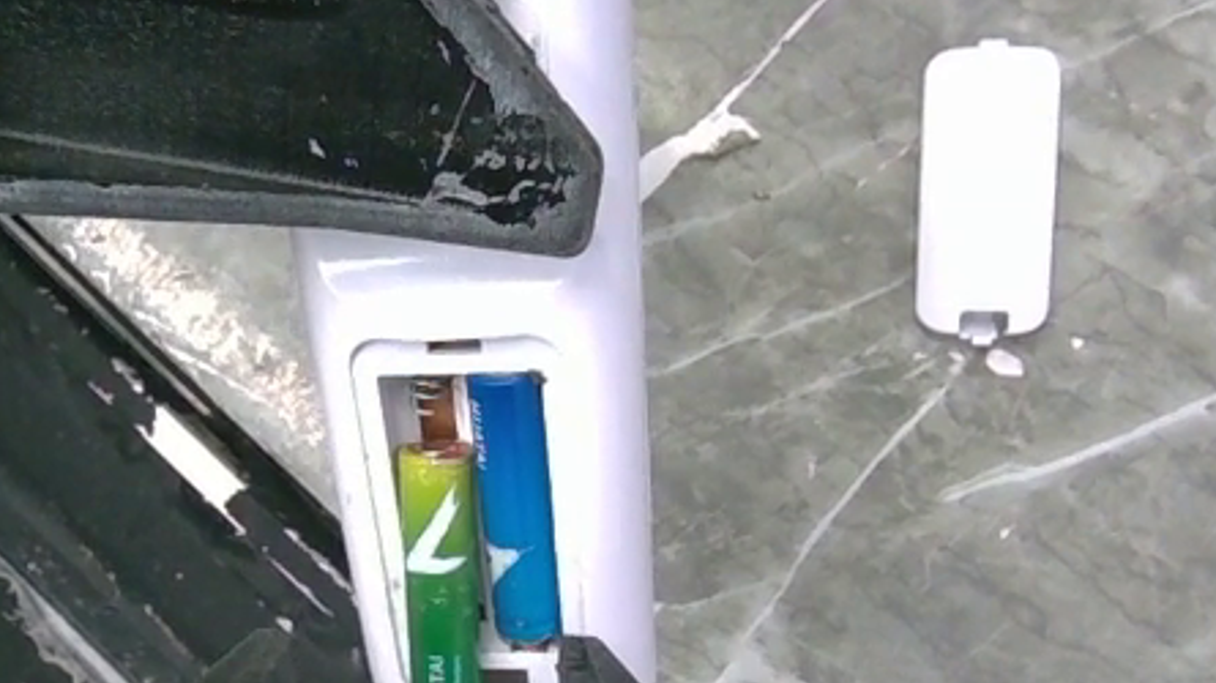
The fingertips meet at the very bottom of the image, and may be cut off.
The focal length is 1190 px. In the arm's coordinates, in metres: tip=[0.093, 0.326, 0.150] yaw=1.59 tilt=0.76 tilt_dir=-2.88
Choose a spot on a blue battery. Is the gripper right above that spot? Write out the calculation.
Blue battery: at (506, 397)
Going straight down, the gripper lands at: (452, 622)
Gap right in the image ≈ 0.009 m
Gap up in the image ≈ 0.032 m
Image right, in the arm's axes = (cos(yaw), sin(yaw)) = (cos(1.59), sin(1.59)) = (-0.019, 1.000)
Image up, in the arm's axes = (-sin(yaw), cos(yaw)) = (-1.000, -0.019)
Move = gap right · image right + gap up · image up = 0.009 · (-0.019, 1.000) + 0.032 · (-1.000, -0.019) = (-0.032, 0.008) m
Goal = tip + move = (0.093, 0.326) + (-0.032, 0.008) = (0.061, 0.334) m
Length of the move = √((-0.032)² + 0.008²) = 0.033 m
Lined up (within 0.02 m)? 0.033 ≥ 0.02, so no
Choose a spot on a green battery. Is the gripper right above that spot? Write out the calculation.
Green battery: at (433, 465)
Going straight down, the gripper lands at: (452, 622)
Gap right in the image ≈ -0.002 m
Gap up in the image ≈ 0.023 m
Image right, in the arm's axes = (cos(yaw), sin(yaw)) = (cos(1.59), sin(1.59)) = (-0.019, 1.000)
Image up, in the arm's axes = (-sin(yaw), cos(yaw)) = (-1.000, -0.019)
Move = gap right · image right + gap up · image up = -0.002 · (-0.019, 1.000) + 0.023 · (-1.000, -0.019) = (-0.023, -0.002) m
Goal = tip + move = (0.093, 0.326) + (-0.023, -0.002) = (0.070, 0.324) m
Length of the move = √((-0.023)² + (-0.002)²) = 0.023 m
Lined up (within 0.02 m)? 0.023 ≥ 0.02, so no
